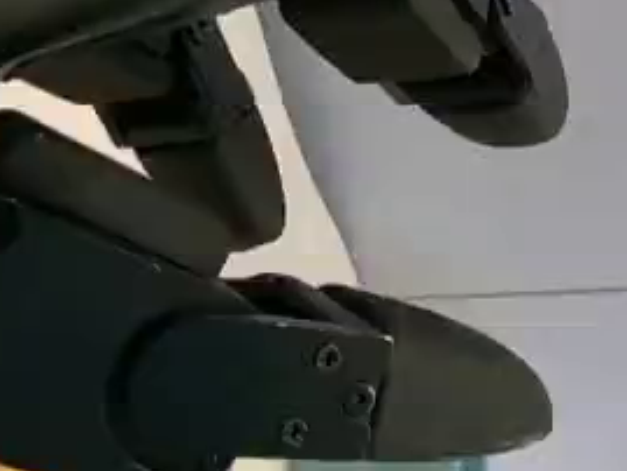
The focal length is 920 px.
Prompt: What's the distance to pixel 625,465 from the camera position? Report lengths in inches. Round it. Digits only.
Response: 26

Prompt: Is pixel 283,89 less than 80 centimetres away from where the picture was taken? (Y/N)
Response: Y.

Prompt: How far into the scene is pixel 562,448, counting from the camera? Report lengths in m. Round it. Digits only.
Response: 0.68

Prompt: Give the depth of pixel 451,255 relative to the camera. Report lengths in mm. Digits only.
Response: 615

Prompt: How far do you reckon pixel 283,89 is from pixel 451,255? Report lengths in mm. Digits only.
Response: 157

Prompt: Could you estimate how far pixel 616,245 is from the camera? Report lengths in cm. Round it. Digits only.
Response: 56

